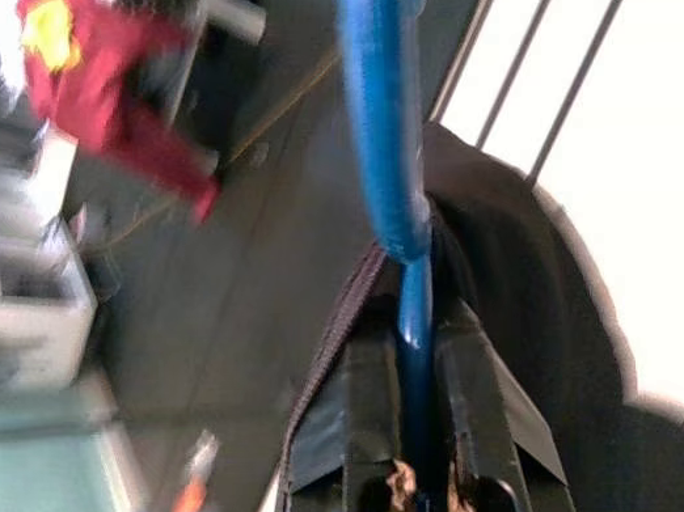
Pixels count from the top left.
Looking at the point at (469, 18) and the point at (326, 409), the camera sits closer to the point at (326, 409).
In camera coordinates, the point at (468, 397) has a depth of 6.9cm.
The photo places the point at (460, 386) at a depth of 7.0cm.
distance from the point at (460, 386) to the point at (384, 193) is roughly 2.8cm
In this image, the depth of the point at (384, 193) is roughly 6.4cm.
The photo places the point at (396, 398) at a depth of 6.7cm.
